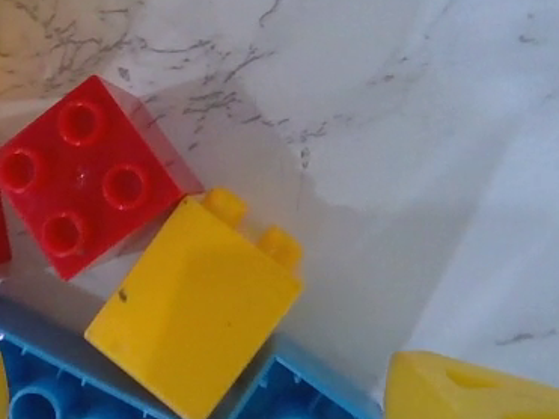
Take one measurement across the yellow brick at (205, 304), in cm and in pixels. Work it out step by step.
Physical span ≈ 3.1 cm
Edges: (141, 256), (261, 345)
Span in pixels = √((261 − 141)² + (345 − 256)²) = 149 px
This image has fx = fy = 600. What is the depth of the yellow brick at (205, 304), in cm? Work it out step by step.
Depth = focal length × physical span ÷ span in pixels = 600 × 3.1 ÷ 149 = 12.5 cm
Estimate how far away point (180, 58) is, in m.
0.161
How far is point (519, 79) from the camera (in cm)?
14.8
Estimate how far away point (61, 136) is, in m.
0.123
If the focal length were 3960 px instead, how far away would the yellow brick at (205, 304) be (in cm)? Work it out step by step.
Depth = focal length × physical span ÷ span in pixels = 3960 × 3.1 ÷ 149 = 82.4 cm
